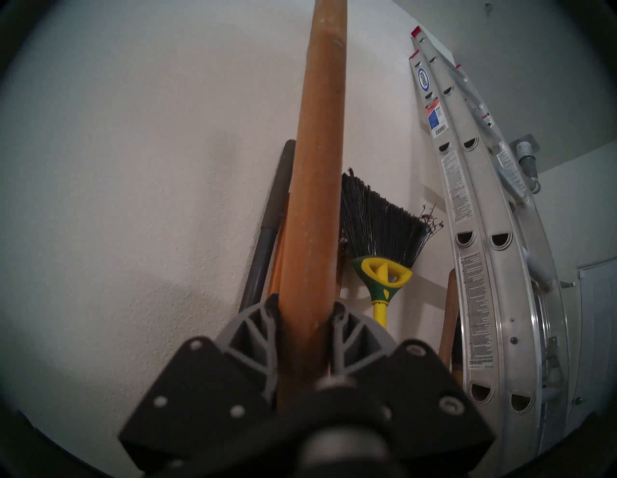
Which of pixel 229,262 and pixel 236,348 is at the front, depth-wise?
pixel 236,348
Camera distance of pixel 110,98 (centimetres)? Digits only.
38.5
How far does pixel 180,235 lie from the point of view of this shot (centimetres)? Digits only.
40.1
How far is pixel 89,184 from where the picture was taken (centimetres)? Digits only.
34.4
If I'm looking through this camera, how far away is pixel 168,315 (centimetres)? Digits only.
36.2
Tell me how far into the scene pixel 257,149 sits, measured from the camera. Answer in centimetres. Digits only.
51.5
